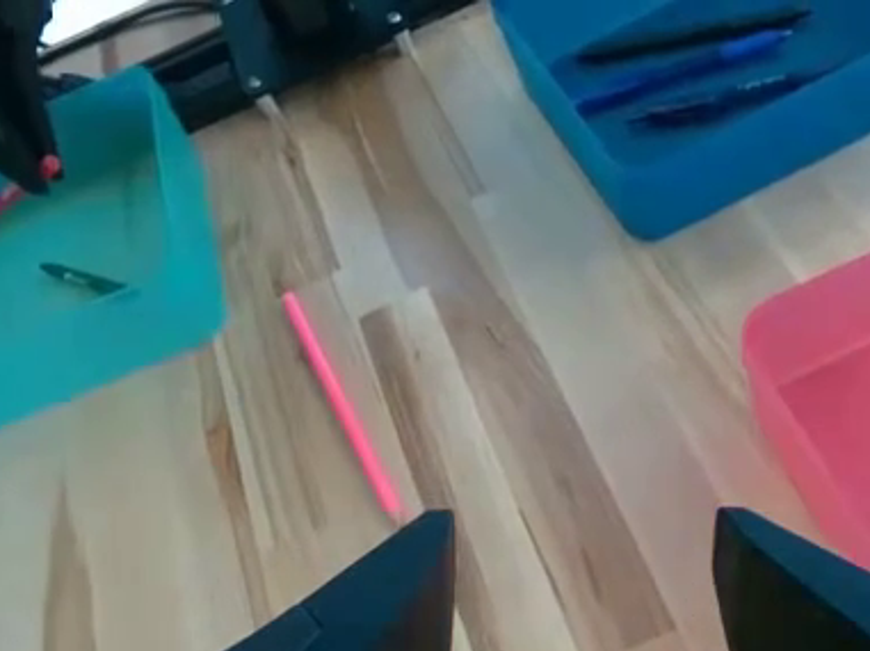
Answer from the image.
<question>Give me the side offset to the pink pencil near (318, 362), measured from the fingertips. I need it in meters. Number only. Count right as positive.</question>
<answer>-0.127</answer>
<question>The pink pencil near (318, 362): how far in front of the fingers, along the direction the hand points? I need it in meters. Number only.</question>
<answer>0.309</answer>
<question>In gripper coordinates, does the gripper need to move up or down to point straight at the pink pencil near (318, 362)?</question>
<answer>down</answer>
